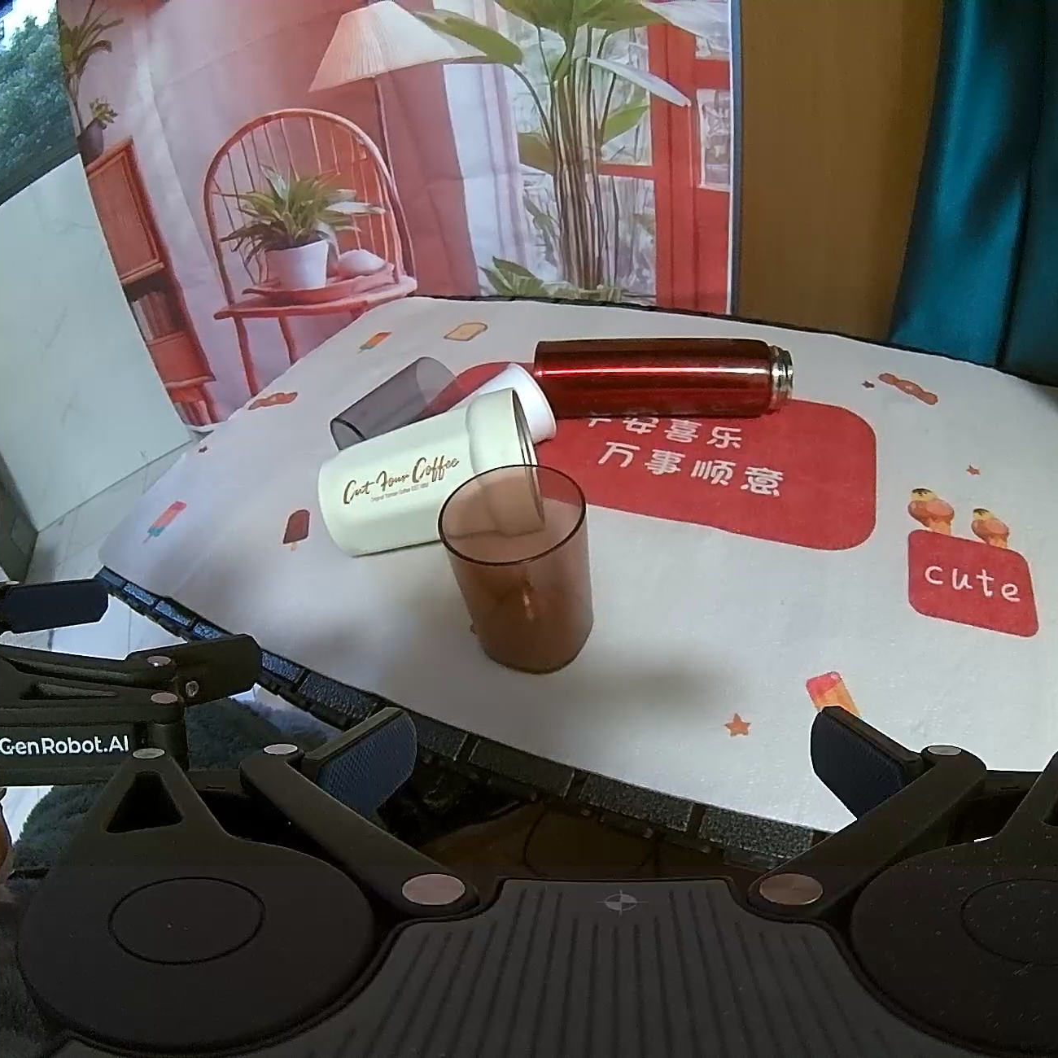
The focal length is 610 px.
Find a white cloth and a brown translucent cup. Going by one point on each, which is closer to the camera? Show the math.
White cloth: at (712, 622), depth ≈ 33.8 cm
Brown translucent cup: at (513, 531), depth ≈ 28.2 cm
Compare the depths: 28.2 < 33.8
Closer to the camera: brown translucent cup
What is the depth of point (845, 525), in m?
0.38
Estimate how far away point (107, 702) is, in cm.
9.4
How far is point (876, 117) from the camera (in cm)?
44.9
